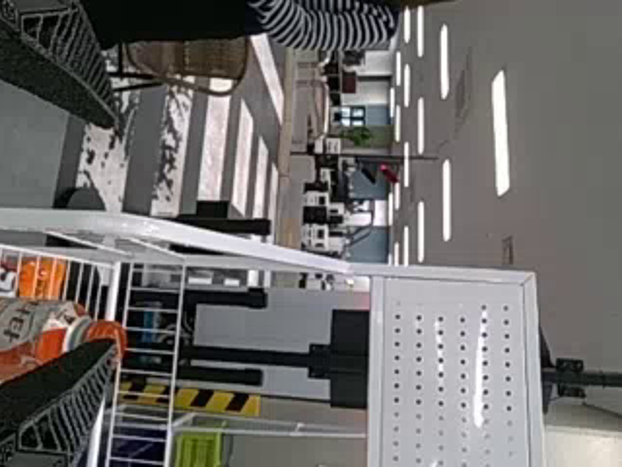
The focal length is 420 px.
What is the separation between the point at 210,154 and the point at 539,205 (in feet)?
8.808

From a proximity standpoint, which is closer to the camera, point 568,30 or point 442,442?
point 442,442

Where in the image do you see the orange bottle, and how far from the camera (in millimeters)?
(18, 337), 292 millimeters

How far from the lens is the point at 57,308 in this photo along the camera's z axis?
1.019ft

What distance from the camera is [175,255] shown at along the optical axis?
0.545 m

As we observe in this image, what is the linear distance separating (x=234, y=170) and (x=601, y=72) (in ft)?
9.890

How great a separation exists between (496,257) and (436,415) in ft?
13.182

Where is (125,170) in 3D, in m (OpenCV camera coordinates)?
(-1.003, -0.341, 2.204)

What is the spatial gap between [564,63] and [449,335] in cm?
344.0

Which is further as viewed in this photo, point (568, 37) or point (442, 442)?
point (568, 37)

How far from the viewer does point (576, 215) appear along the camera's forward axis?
290.4 cm

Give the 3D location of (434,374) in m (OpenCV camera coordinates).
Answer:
(0.142, 0.164, 0.499)

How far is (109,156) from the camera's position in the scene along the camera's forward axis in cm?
206.3

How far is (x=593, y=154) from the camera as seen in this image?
9.053 ft

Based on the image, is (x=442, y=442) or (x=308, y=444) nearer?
(x=442, y=442)

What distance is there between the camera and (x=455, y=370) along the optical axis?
49.8 centimetres

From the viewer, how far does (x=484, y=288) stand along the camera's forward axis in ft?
1.684

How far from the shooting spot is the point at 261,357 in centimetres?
138.5
